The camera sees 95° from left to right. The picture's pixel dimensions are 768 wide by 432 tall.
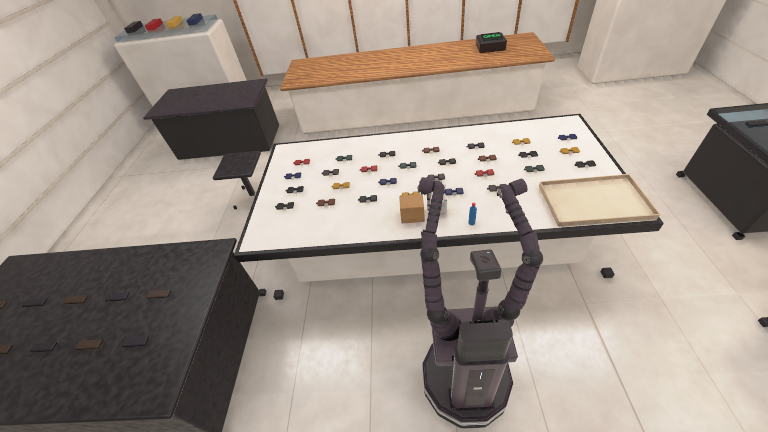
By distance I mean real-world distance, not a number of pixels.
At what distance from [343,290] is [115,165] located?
4228mm

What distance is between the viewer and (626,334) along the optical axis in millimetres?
2720

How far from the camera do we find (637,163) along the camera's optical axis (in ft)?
13.20

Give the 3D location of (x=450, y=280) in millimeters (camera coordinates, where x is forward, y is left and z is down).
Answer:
(3223, -612, 593)

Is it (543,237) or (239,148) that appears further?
(239,148)

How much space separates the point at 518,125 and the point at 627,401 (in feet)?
7.97

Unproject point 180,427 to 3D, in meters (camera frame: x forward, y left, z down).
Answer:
(2.249, 1.306, 1.357)

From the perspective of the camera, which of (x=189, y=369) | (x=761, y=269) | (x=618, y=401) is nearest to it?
(x=189, y=369)

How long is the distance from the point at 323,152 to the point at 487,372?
98.21 inches

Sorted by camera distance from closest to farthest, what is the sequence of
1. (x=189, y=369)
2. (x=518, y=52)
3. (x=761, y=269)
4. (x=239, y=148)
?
1. (x=189, y=369)
2. (x=761, y=269)
3. (x=518, y=52)
4. (x=239, y=148)

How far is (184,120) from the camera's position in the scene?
15.190ft

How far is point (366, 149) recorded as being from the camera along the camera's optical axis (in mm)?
3451

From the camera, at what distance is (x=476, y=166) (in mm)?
3093

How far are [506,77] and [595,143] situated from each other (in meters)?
1.90

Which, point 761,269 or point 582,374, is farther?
point 761,269

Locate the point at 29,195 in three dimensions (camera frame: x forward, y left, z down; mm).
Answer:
(3910, 3956, -229)

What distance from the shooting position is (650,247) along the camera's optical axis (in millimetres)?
3235

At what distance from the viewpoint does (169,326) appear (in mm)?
2311

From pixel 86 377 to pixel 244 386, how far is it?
101.6 cm

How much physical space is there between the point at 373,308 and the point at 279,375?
922 millimetres

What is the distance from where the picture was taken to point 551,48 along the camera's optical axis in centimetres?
603.9

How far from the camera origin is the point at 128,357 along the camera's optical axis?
2.19 meters
